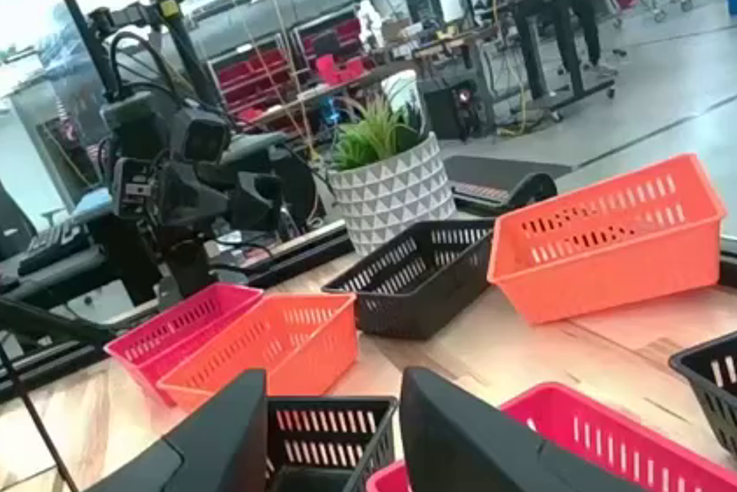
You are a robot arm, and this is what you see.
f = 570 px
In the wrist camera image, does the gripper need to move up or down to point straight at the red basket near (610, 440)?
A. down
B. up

A.

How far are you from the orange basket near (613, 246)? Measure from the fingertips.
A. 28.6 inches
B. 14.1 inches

B.

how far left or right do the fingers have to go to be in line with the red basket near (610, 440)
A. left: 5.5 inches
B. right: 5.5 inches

B.

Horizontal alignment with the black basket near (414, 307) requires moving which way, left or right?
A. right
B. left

A.

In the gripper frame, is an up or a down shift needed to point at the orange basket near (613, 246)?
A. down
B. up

A.

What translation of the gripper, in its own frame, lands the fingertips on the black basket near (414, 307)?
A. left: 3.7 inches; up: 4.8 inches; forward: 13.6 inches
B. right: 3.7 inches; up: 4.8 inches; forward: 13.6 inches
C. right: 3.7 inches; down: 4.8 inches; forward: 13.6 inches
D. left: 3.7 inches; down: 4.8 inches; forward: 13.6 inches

C.

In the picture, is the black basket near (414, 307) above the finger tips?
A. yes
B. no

A.

